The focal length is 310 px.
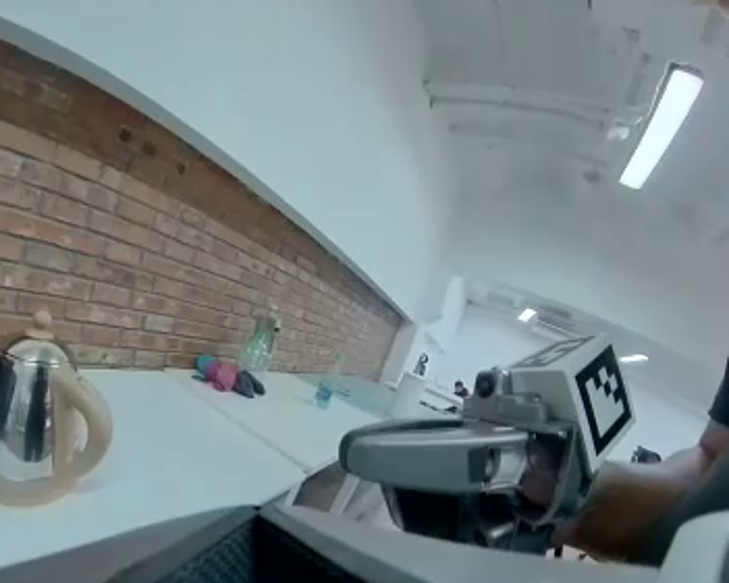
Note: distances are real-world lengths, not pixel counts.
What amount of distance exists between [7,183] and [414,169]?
2199 mm

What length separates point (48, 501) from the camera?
199mm

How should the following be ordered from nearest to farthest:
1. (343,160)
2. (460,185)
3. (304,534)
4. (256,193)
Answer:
(304,534) → (256,193) → (343,160) → (460,185)

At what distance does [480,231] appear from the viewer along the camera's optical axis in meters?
3.529

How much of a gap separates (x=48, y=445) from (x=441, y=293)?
11.691ft

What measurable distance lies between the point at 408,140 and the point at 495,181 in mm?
1900

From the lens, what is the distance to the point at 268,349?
1051 mm

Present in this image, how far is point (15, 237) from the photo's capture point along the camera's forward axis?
401mm

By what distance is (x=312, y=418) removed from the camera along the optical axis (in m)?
1.016

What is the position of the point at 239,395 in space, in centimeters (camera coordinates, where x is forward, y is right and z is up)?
(92.5, -39.5, -33.8)

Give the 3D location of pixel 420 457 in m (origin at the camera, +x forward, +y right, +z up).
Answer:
(0.162, 0.035, -0.088)

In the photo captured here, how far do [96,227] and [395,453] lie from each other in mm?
820

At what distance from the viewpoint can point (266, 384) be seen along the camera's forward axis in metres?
1.181

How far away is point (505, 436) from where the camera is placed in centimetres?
17.6

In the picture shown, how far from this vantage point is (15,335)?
213 millimetres

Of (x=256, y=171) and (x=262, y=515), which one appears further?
(x=256, y=171)

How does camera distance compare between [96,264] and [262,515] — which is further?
[96,264]

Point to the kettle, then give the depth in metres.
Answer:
[32,422], 0.194 metres
